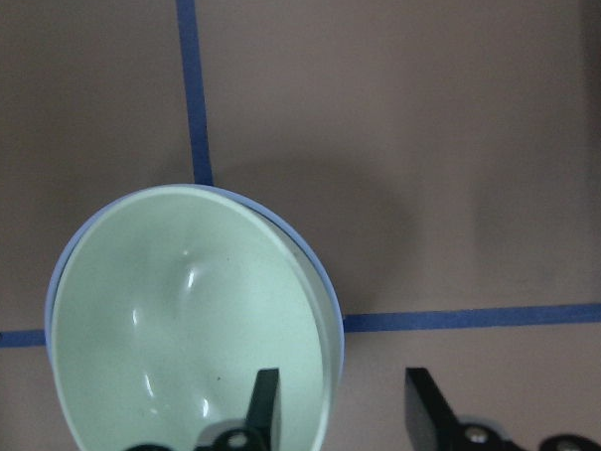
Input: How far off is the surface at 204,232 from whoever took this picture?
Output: 23.1 cm
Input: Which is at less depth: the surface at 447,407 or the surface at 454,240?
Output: the surface at 447,407
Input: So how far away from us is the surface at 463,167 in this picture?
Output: 22.9 cm
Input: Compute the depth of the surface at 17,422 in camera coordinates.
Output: 28.5 cm
